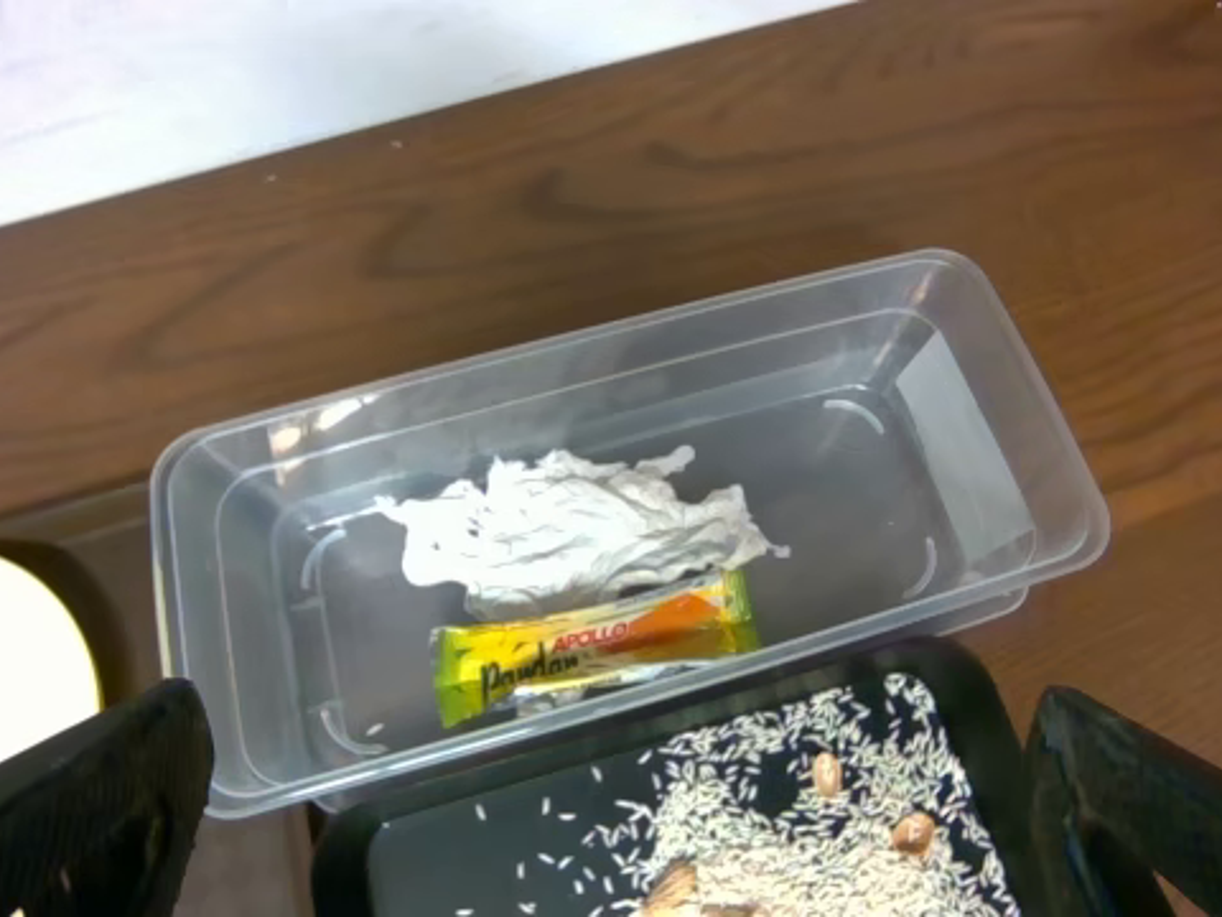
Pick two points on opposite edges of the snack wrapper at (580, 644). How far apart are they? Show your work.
Real size ≈ 13.3 cm
Edges: (437, 679), (749, 605)
Size in the image = √((749 - 437)² + (679 - 605)²) = 321 px
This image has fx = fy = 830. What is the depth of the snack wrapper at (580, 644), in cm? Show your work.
Distance from the camera = focal length · real size / size in the image = 830 · 13.3 / 321 = 34.4 cm
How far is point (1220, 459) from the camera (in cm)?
40.1
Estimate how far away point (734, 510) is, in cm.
36.0
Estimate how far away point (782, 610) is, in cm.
36.8
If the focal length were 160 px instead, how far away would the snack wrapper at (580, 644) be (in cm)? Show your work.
Distance from the camera = focal length · real size / size in the image = 160 · 13.3 / 321 = 6.6 cm
